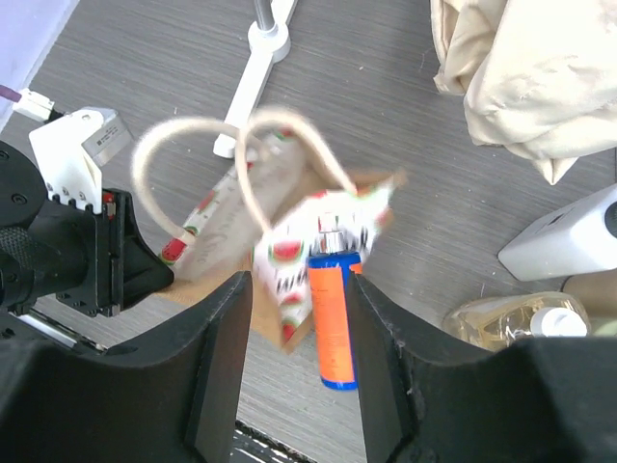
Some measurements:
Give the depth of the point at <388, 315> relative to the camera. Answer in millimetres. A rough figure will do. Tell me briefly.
98 mm.
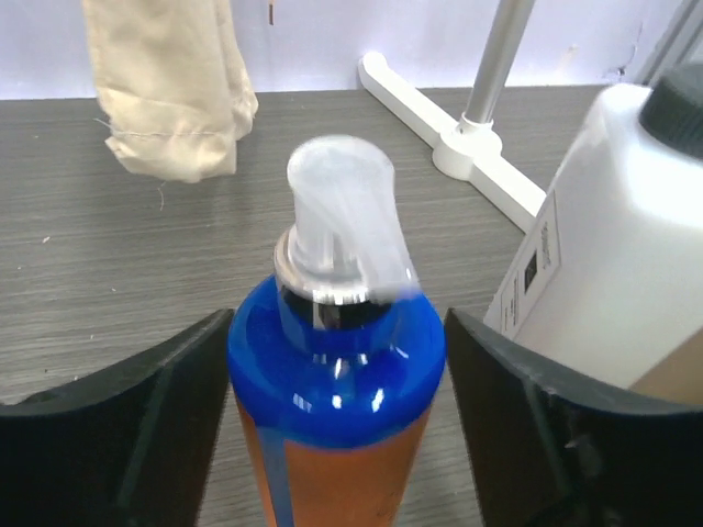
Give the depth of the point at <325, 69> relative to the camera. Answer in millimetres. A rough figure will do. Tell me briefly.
468 mm.
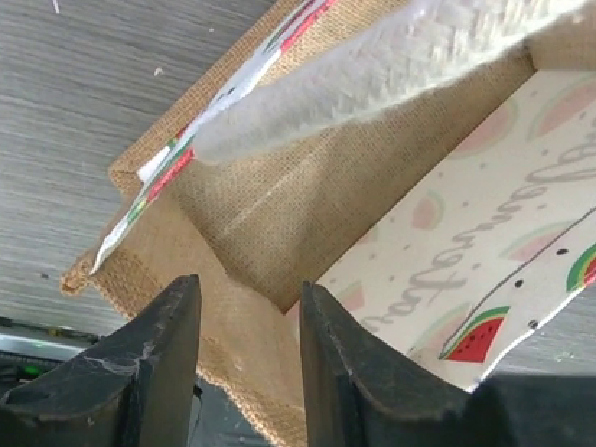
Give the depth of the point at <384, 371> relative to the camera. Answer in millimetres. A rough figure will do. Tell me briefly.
86 mm.
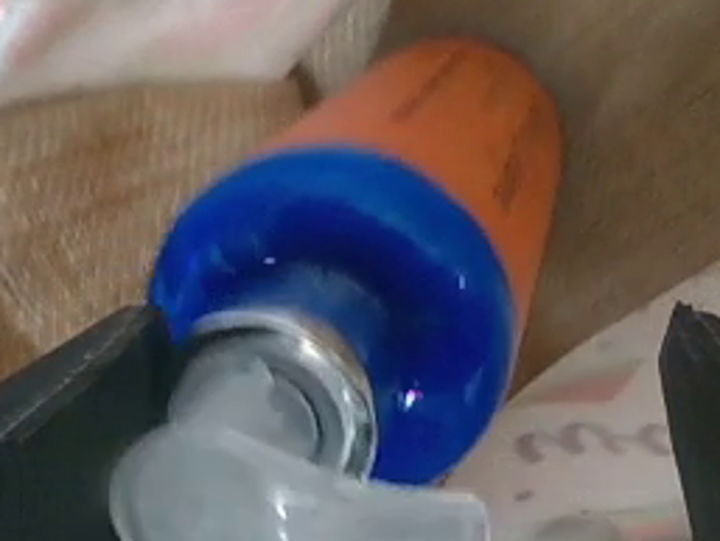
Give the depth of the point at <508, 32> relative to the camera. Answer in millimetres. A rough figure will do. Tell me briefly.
271 mm.
